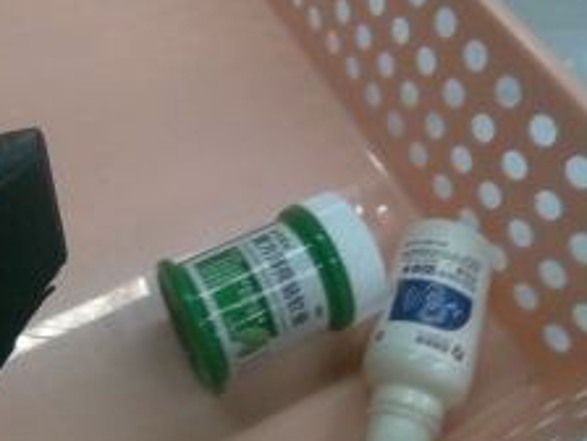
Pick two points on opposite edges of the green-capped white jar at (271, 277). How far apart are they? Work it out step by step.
True size ≈ 3.2 cm
Endpoints: (252, 231), (297, 340)
Size in the image = √((297 - 252)² + (340 - 231)²) = 118 px
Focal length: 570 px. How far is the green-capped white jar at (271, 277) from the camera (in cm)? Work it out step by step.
Distance = focal length · true size / size in the image = 570 · 3.2 / 118 = 15.5 cm
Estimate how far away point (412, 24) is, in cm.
18.4
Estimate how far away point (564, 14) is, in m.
0.30
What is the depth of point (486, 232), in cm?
18.3
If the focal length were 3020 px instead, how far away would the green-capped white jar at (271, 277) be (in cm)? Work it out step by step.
Distance = focal length · true size / size in the image = 3020 · 3.2 / 118 = 81.9 cm
